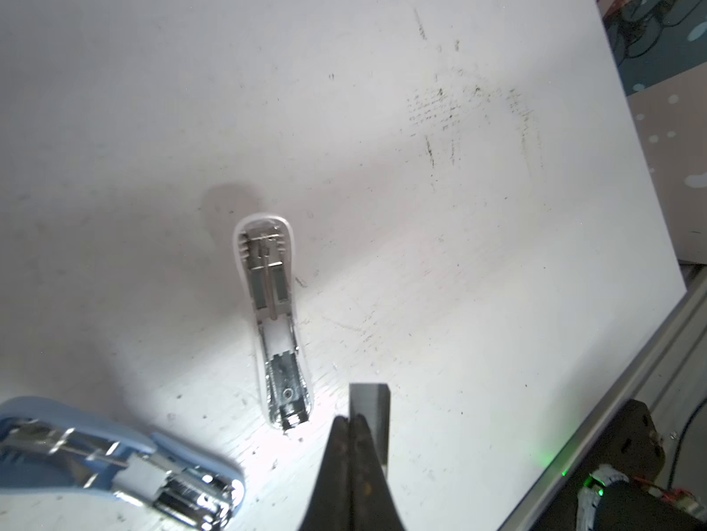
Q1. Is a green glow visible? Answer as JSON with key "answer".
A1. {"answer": "yes"}

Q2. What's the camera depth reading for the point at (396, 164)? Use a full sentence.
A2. The distance from the camera to the point at (396, 164) comes out to 20.3cm.

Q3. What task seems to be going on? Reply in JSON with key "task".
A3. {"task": "picking up or moving staplers on a table"}

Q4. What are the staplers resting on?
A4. a white tabletop

